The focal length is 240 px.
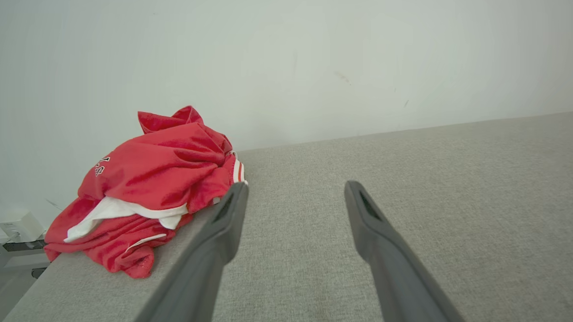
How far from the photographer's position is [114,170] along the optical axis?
0.857 ft

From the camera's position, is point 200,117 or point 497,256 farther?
point 200,117

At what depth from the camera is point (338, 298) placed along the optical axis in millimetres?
183

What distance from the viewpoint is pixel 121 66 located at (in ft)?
1.858

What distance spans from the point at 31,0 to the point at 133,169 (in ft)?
1.942

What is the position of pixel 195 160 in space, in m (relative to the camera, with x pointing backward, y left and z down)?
(-0.294, 0.109, 0.000)

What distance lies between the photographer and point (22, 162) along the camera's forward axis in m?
0.680

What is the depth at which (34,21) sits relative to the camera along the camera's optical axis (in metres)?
0.518

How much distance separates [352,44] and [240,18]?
0.251 metres

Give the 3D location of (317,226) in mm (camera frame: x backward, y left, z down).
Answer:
(-247, -33, 68)

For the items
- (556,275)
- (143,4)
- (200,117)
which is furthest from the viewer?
(143,4)

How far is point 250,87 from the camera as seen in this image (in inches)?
23.21

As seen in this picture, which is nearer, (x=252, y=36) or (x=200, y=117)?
(x=200, y=117)

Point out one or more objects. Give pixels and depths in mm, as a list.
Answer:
- garment (158, 178): 248 mm

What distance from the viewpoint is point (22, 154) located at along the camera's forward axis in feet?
2.193

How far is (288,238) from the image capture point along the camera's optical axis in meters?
0.241

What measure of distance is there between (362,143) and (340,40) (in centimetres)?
27.9

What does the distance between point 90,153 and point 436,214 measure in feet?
2.715
